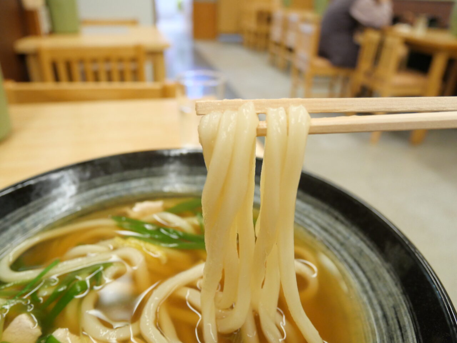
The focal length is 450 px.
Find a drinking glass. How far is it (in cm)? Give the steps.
Pixel: (192, 94)
Edge pixels: (182, 145), (205, 70)
Apparent span = √((205 - 182)² + (145 - 70)²) = 78 px
Real span ≈ 10.0 cm
Depth = focal length × real span / apparent span = 450 × 10.0 / 78 = 57.7 cm
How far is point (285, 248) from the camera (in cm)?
35.3
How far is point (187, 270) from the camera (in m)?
0.402
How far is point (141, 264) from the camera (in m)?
0.405
